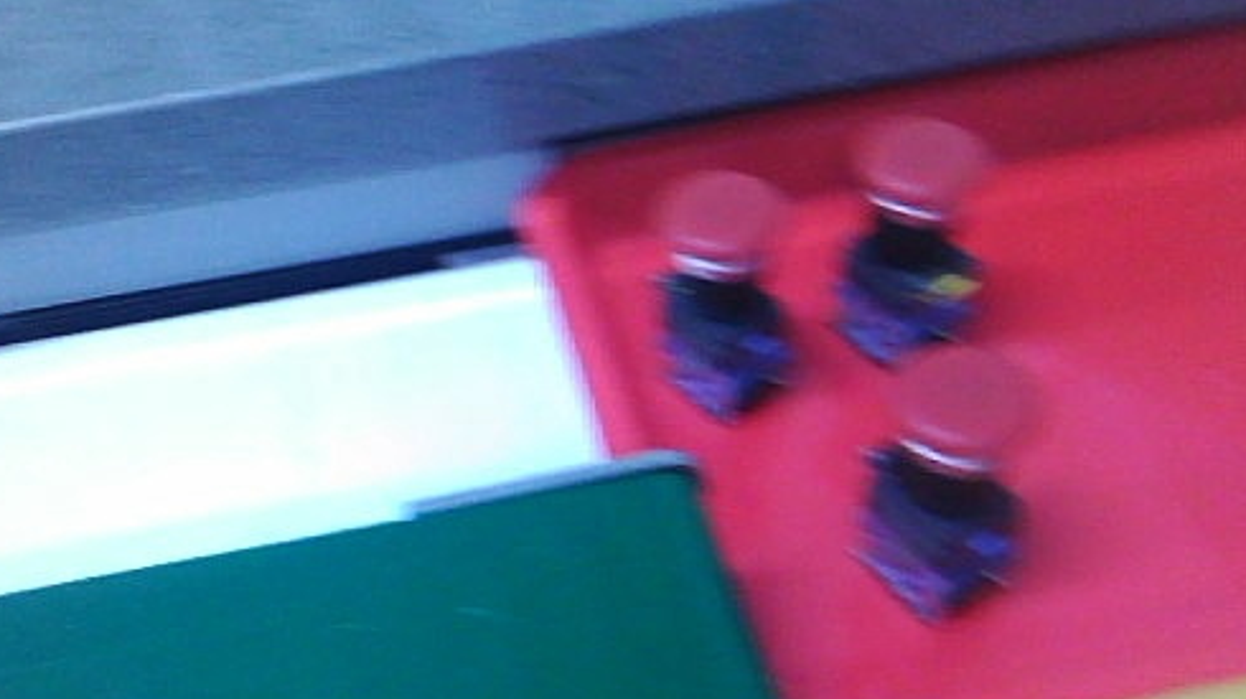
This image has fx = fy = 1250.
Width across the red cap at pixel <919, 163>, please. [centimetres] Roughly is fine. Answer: 4 centimetres
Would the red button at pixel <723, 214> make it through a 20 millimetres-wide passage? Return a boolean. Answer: false
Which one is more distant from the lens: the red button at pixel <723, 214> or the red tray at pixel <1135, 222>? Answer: the red tray
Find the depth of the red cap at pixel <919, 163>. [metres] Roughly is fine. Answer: 0.38 metres
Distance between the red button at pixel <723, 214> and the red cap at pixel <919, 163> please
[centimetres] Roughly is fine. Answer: 6 centimetres
